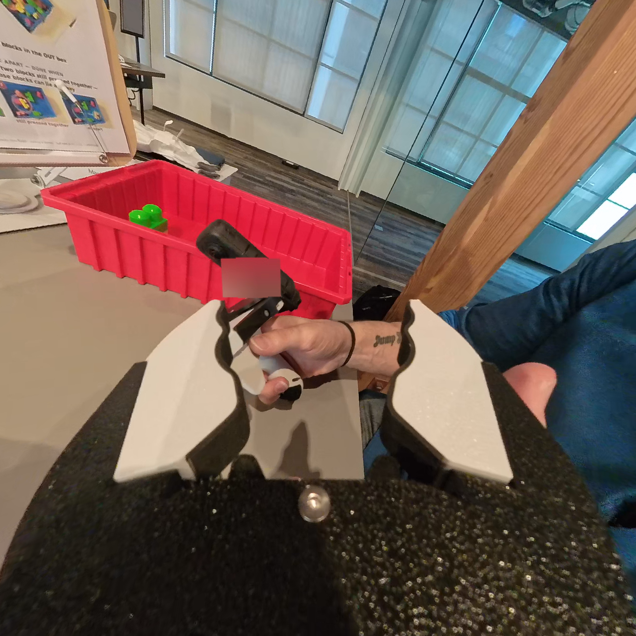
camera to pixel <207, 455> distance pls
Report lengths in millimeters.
about 64 mm
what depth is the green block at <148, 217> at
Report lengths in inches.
about 16.3 in
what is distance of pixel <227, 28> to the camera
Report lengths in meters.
about 3.829 m
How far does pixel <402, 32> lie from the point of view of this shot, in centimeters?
about 362.8 cm
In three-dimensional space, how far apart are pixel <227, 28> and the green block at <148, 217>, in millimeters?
about 5359 mm
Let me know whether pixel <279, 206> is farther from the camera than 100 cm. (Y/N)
N
